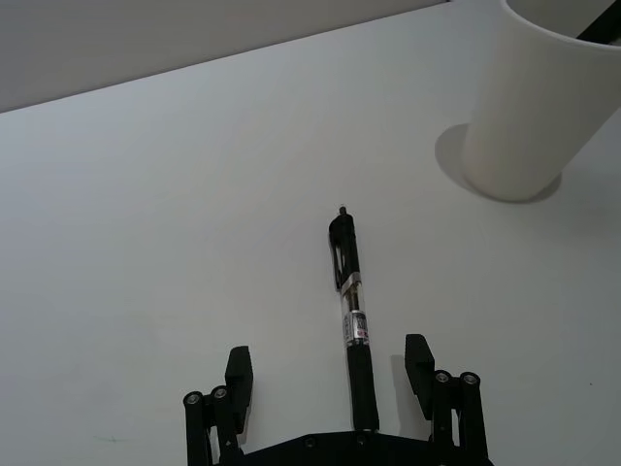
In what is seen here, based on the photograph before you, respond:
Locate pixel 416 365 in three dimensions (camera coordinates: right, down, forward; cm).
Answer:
(4.4, 5.8, 16.1)

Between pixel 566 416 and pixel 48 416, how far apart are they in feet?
0.77

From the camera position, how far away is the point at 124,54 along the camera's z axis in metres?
0.32

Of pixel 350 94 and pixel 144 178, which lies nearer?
pixel 144 178

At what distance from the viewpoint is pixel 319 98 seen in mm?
326

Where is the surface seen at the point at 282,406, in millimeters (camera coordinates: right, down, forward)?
(-13, 82, 175)

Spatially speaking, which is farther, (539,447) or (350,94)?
(350,94)

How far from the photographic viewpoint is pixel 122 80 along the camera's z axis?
1.105ft

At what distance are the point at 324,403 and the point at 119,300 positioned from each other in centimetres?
12.0

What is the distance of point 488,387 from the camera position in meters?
0.18

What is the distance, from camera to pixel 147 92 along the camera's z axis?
324 millimetres

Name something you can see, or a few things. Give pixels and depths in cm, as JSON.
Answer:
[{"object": "black pen", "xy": [351, 311], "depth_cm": 19.2}]

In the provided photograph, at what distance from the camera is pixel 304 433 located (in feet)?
0.55

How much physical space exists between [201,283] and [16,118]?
22.1 cm

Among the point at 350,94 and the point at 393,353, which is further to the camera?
the point at 350,94

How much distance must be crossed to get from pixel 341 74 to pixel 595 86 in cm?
21.9

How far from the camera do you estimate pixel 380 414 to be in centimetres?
17.2

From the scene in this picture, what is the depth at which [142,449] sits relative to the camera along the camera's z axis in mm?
163
